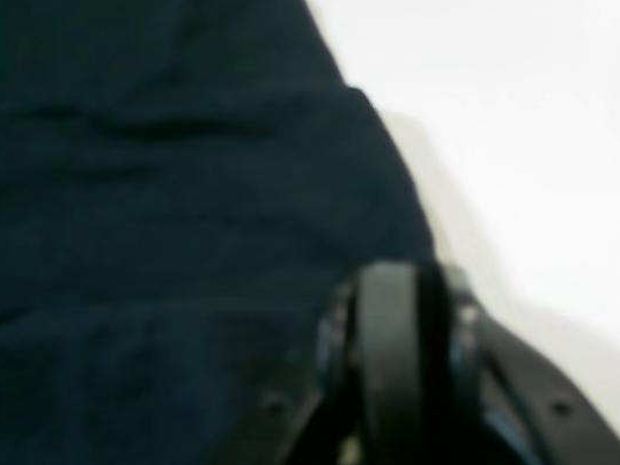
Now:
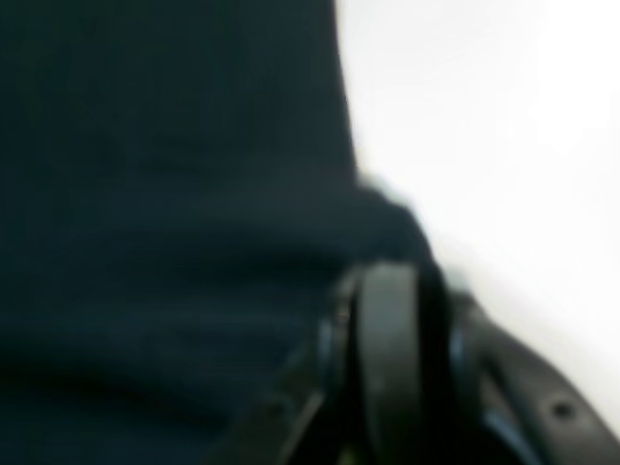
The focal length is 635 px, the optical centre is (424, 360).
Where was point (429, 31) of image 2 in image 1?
out of view
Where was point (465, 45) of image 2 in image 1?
out of view
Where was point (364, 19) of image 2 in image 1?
out of view
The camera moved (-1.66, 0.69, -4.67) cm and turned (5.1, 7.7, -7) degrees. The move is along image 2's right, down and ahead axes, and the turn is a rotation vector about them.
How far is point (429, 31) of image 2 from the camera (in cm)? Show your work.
Match in image 1: out of view, so can't triangulate
Depth ≈ 20.4 cm
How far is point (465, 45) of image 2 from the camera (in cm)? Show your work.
Match in image 1: out of view, so can't triangulate
Depth ≈ 20.1 cm
